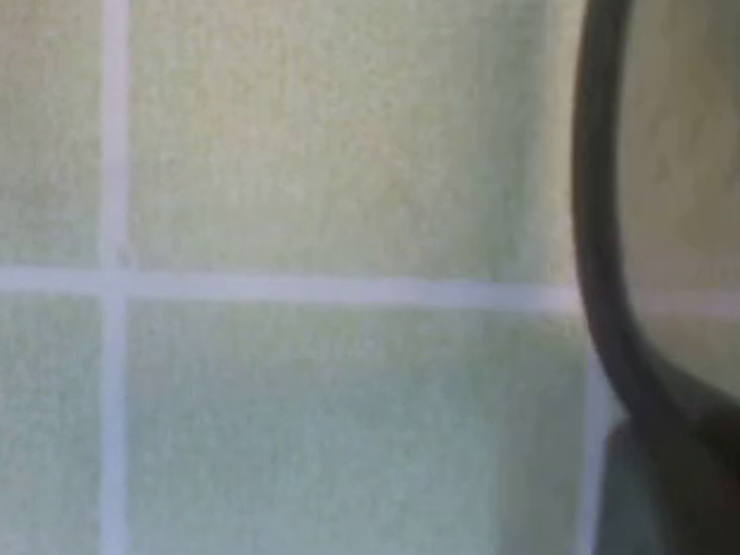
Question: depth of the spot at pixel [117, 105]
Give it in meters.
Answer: 0.144 meters

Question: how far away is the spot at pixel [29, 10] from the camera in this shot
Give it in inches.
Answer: 5.6 inches

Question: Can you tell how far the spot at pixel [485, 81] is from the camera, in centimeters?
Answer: 14.3 centimeters

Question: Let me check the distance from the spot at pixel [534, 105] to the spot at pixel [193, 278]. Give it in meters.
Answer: 0.039 meters

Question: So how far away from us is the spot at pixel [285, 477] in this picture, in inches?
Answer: 5.9 inches

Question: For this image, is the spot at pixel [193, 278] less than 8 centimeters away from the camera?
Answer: nope

